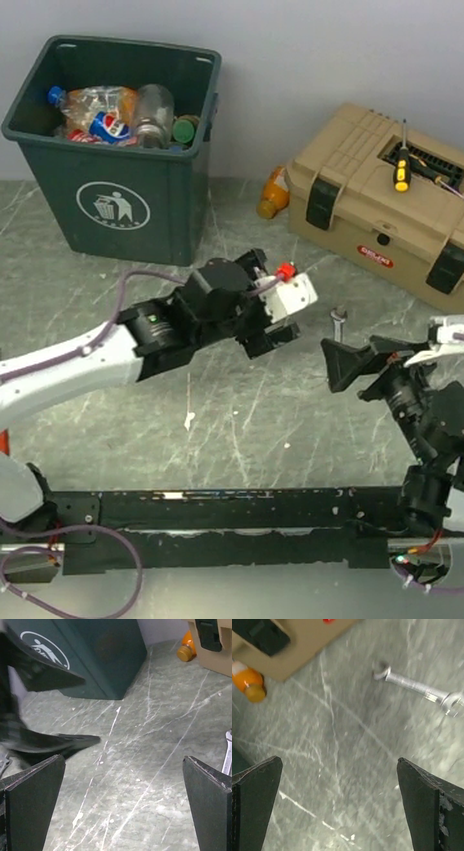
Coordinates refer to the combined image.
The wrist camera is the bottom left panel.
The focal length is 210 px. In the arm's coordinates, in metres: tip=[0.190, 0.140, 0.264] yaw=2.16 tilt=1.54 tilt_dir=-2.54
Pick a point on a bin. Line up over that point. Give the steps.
Bin: pixel (87, 653)
Spot straight below the gripper: (195, 837)
Error right in the image ~ -0.137 m
Error up in the image ~ 0.354 m
Image right, in the arm's axes = (cos(yaw), sin(yaw)) = (cos(2.16), sin(2.16)) = (-0.556, 0.831)
Image up, in the arm's axes = (-sin(yaw), cos(yaw)) = (-0.831, -0.556)
Move = error right * image right + error up * image up = -0.137 * (-0.556, 0.831) + 0.354 * (-0.831, -0.556) = (-0.218, -0.311) m
Goal = tip + move = (0.190, 0.140) + (-0.218, -0.311) = (-0.028, -0.171) m
Length of the move = sqrt((-0.218)**2 + (-0.311)**2) = 0.380 m
Lined up already (within 0.02 m)? 0.380 >= 0.02, so no
